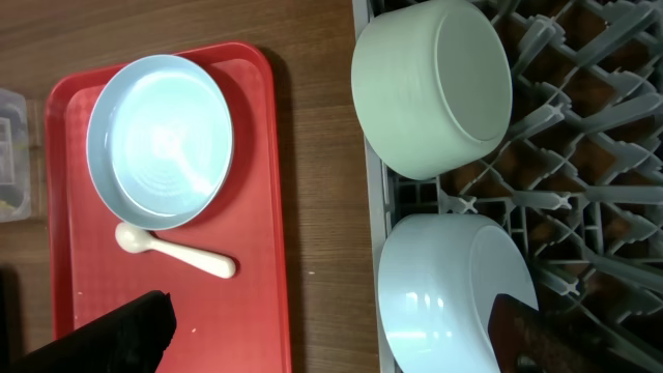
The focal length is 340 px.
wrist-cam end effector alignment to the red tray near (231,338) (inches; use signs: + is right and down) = (-4.0, 8.6)
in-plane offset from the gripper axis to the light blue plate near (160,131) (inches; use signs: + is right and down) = (-7.4, 1.1)
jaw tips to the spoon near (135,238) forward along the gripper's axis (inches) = 9.3
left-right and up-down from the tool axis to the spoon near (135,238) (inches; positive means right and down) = (-8.4, 5.3)
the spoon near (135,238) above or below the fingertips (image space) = above
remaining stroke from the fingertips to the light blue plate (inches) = 11.4
